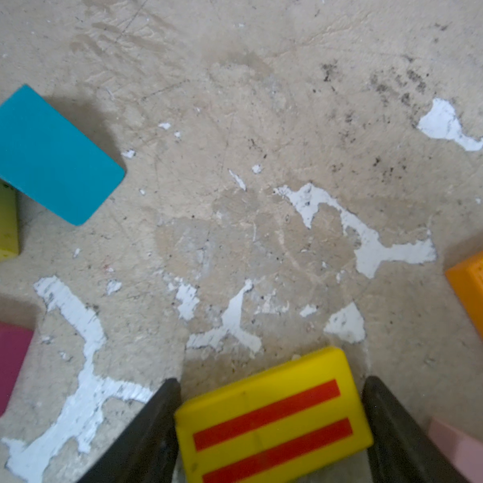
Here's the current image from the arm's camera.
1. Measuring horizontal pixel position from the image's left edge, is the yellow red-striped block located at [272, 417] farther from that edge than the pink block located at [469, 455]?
No
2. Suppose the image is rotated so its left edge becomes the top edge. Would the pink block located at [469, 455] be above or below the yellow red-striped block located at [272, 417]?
Below
